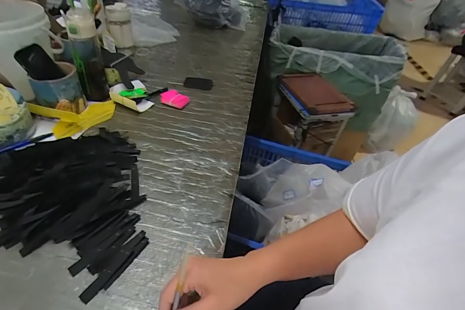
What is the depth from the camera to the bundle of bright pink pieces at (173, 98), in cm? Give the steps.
Opposite edges: (161, 93), (187, 104)
True size across the line of sight ~ 7.9 cm
Apparent size = sqrt((187 - 161)**2 + (104 - 93)**2) = 28 px
Focal length ~ 270 px
Distance from the camera = focal length * true size / apparent size = 270 * 7.9 / 28 = 76.2 cm
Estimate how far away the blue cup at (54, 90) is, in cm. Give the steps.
Opposite edges: (60, 61), (77, 113)
True size across the line of sight ~ 13.5 cm
Apparent size = sqrt((77 - 60)**2 + (113 - 61)**2) = 55 px
Distance from the camera = focal length * true size / apparent size = 270 * 13.5 / 55 = 66.3 cm
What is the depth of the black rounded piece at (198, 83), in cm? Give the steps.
Opposite edges: (183, 81), (213, 85)
True size across the line of sight ~ 9.3 cm
Apparent size = sqrt((213 - 183)**2 + (85 - 81)**2) = 30 px
Distance from the camera = focal length * true size / apparent size = 270 * 9.3 / 30 = 83.7 cm
